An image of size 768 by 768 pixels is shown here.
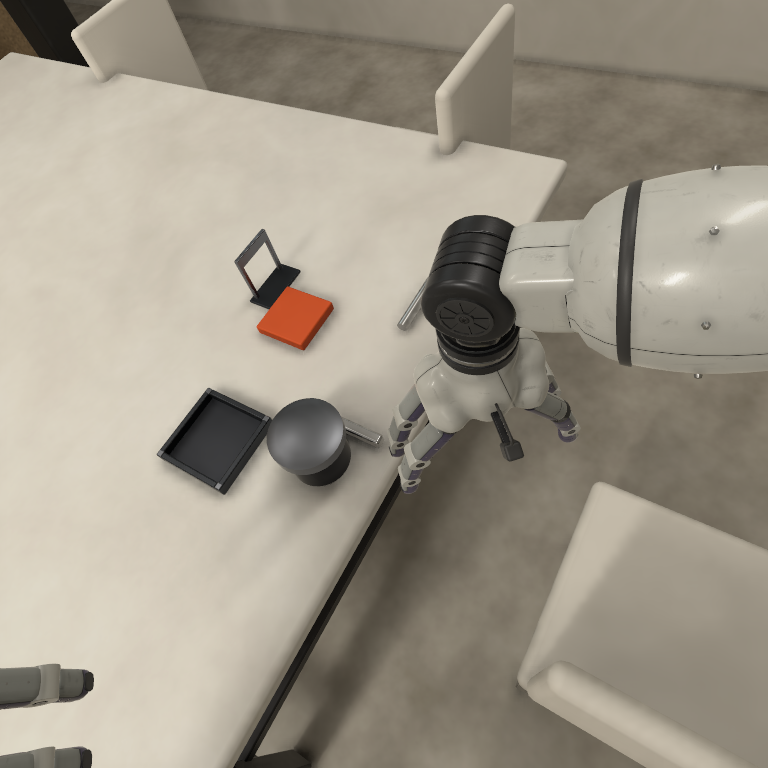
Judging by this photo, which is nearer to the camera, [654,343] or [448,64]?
[654,343]

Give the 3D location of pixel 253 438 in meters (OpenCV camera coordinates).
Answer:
(-0.239, 0.100, 0.984)

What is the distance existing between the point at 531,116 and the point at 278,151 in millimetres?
1581

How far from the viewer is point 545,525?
157.3 cm

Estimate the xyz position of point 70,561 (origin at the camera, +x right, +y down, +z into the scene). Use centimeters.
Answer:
(-55.2, 31.3, 94.8)

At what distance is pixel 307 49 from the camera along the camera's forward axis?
3.19m

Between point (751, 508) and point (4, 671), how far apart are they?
67.52 inches

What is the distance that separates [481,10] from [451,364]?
2.84 m

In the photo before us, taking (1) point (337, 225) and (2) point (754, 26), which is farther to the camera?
(2) point (754, 26)

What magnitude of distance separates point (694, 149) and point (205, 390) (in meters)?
2.25

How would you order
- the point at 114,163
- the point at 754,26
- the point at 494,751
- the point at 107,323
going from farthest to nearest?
the point at 754,26 → the point at 114,163 → the point at 494,751 → the point at 107,323

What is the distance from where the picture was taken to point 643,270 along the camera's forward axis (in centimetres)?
35.7

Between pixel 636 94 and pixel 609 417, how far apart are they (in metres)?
1.70

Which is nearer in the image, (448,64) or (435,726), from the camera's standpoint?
(435,726)

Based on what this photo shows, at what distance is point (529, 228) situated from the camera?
442 millimetres

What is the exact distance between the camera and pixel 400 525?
164.5cm

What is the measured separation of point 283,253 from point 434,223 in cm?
35.6

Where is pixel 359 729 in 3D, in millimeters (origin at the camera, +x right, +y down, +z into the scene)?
(-63, 893, 1391)

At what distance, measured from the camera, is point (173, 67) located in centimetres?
202.0

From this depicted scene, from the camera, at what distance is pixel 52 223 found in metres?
1.47

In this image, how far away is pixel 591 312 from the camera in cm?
39.2

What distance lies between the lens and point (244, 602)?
86.1cm

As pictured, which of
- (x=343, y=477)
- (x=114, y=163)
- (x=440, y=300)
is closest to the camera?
(x=440, y=300)
